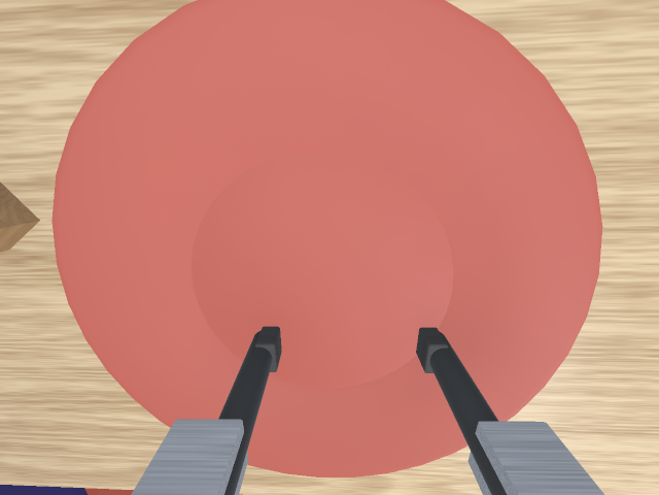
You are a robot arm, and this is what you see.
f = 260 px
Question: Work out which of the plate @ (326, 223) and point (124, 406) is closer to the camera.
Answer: The plate @ (326, 223) is closest.

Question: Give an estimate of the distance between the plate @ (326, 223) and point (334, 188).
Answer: 1.8 centimeters

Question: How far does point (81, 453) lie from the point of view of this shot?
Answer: Point (81, 453) sits about 20.5 centimeters away.

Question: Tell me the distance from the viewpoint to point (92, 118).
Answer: 9.9 centimeters, roughly.

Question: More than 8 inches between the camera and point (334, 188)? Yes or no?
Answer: no

